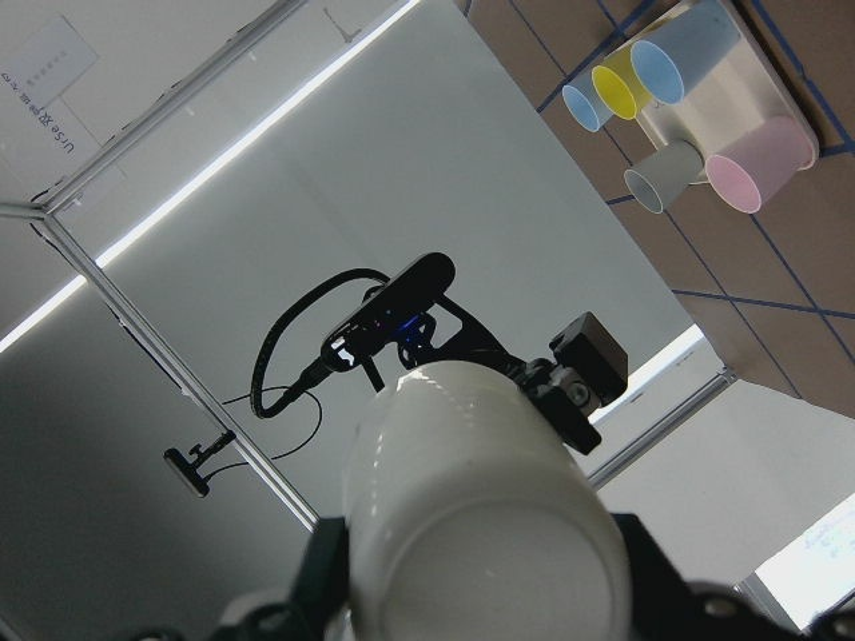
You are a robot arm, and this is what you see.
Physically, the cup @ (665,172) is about 10.0cm in length.
